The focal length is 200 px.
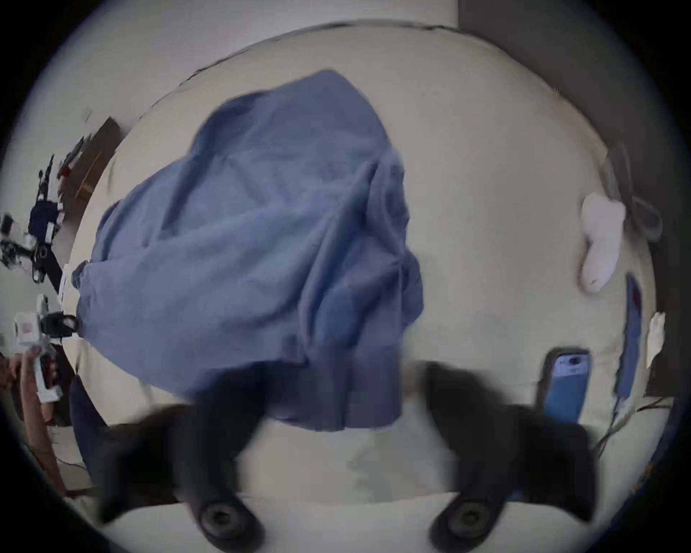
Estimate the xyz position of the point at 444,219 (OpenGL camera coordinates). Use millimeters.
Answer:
(87, 51, -162)

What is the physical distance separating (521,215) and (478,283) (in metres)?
0.090

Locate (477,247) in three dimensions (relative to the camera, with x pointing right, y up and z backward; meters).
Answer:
(0.115, 0.026, -0.153)

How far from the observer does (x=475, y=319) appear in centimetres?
14.4

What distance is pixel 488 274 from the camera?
147mm

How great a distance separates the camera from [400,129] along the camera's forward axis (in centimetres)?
18.7

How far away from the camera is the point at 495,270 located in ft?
0.480

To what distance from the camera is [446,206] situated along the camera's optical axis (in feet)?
0.538

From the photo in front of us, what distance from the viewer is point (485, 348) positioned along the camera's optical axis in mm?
138

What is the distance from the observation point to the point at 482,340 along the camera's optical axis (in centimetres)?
13.9

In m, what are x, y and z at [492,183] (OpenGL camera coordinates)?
(0.148, 0.094, -0.158)

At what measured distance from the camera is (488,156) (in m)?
0.162

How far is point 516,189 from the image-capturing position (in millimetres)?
150

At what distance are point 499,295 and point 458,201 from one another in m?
0.092
